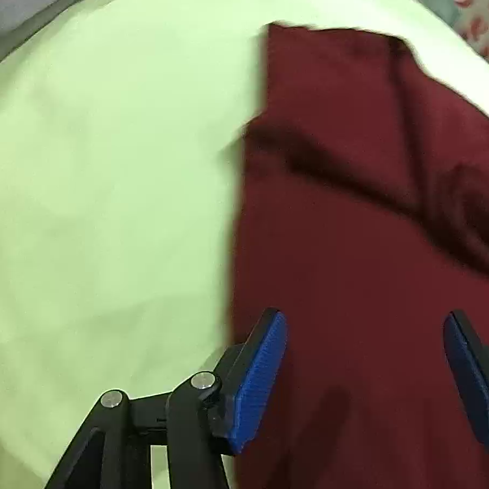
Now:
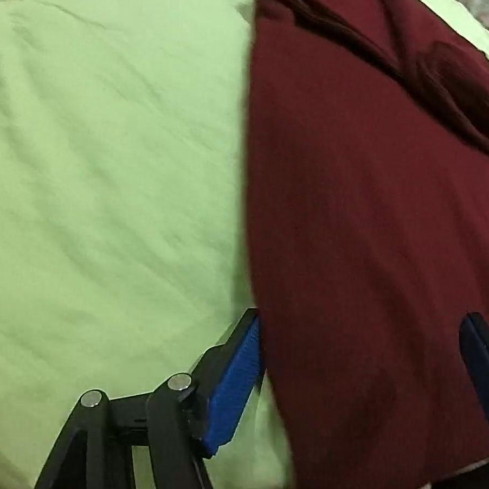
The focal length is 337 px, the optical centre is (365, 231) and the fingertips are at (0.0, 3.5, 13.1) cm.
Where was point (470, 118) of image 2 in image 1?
out of view
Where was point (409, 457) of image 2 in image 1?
out of view
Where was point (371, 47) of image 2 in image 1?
[380, 188]
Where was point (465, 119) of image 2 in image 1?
out of view
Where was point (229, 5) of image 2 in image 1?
[213, 150]
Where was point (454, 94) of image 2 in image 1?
[478, 228]
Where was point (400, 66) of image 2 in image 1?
[417, 197]
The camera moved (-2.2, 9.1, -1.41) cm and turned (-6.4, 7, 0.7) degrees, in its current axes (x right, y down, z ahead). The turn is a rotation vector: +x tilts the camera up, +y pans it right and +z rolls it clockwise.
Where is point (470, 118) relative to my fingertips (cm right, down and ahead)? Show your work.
In image 1: out of view, so can't triangulate
Estimated depth ≈ 29.6 cm
Right of the camera ≈ 10.0 cm
Down from the camera ≈ -10.7 cm
From the fingertips = (right, down, depth) − fingertips = (10.0, -10.7, 29.6) − (0.0, 3.5, 13.1) = (10.0, -14.2, 16.5) cm
Between the fingers? no
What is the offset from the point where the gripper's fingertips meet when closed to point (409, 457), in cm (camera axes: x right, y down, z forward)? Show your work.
In image 1: out of view, so can't triangulate
Estimated depth ≈ 13.1 cm
Right of the camera ≈ 2.0 cm
Down from the camera ≈ 10.6 cm
From the fingertips = (right, down, depth) − fingertips = (2.0, 10.6, 13.1) − (0.0, 3.5, 13.1) = (2.0, 7.1, 0.0) cm
Between the fingers? no
